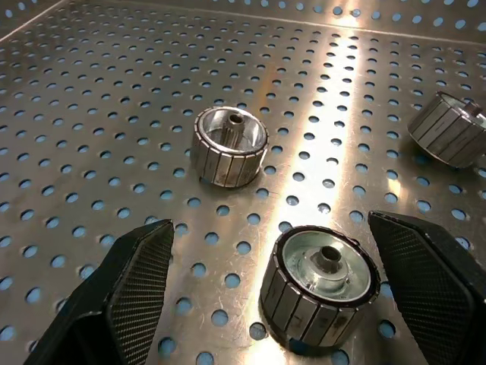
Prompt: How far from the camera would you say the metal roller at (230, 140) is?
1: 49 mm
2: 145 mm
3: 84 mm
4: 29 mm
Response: 2

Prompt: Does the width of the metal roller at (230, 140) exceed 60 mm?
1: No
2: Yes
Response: 1

